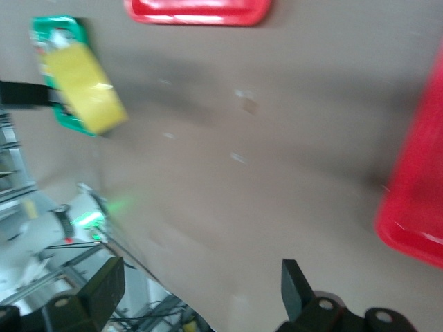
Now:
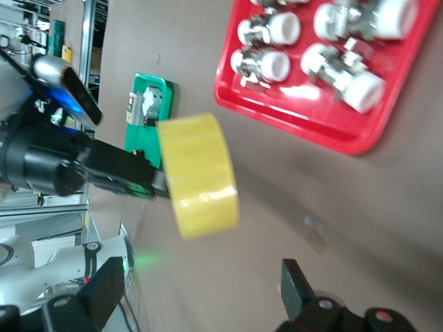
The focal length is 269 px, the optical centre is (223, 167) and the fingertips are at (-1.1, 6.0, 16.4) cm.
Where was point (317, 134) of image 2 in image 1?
[223, 15]
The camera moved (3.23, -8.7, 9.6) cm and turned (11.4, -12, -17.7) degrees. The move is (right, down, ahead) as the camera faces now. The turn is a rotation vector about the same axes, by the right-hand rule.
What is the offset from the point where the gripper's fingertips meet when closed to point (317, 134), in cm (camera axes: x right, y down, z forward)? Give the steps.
Same point in image 1: (223, 15)
Lens distortion: small
Corrected for the turn = (223, 15) rotated by (-11.4, 12, 17.7) degrees = (314, 89)
Disparity in y = 89 − 134 = -45 px
Pixels from centre = 89 − 167 = -78 px
Depth = (focal length × move down − pixels from centre × move ahead) / disparity = (269 × (-8.7) − (-78) × 9.6) / (-45) = (-2340.3 − (-748.8)) / (-45) = -1591.5 / (-45) = 35.4 cm
Right of the camera = (x − centre x) × depth / focal length = (317 − 223) × 35.4 / 269 = 12.4 cm
Down from the camera = (y − centre y) × depth / focal length = (134 − 167) × 35.4 / 269 = -4.3 cm
Offset = (right, down, depth) − fingertips = (12.4, -4.3, 35.4) − (-1.1, 6.0, 16.4) = (13.5, -10.3, 19.0) cm
Between the fingers? no
